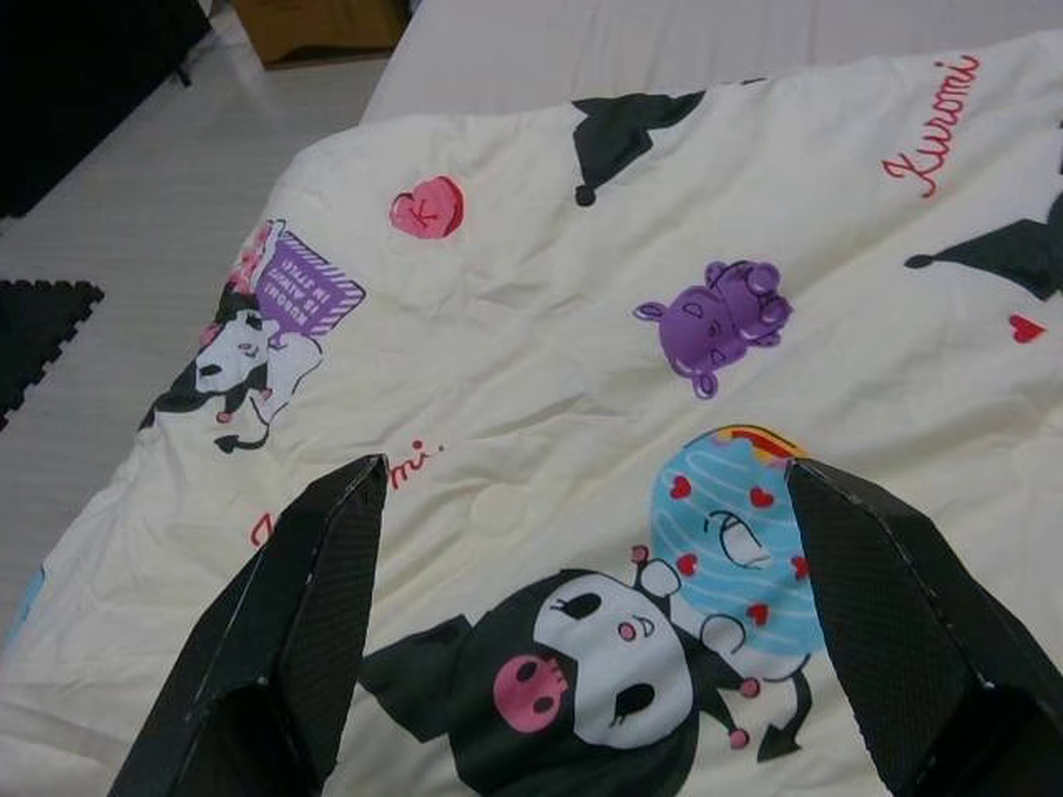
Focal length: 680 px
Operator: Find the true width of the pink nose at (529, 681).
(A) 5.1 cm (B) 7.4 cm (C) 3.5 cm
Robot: C
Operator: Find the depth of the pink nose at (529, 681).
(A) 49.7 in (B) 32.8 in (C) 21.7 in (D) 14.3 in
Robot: D
